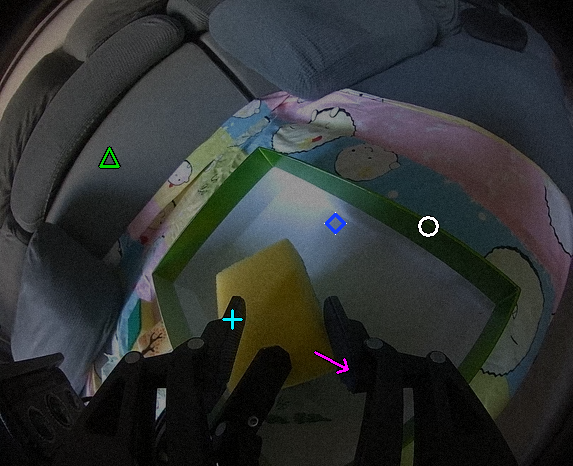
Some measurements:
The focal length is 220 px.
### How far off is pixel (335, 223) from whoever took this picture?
Maybe 8.7 inches.

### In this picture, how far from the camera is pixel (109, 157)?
Depth: 15.5 inches.

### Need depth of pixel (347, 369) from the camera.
I'd estimate 2.8 inches.

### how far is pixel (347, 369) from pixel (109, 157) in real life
It's about 24.7 inches.

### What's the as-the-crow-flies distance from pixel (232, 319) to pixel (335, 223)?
It comes to 6.2 inches.

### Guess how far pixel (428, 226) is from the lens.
4.3 inches from the camera.

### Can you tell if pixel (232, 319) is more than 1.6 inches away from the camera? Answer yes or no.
yes

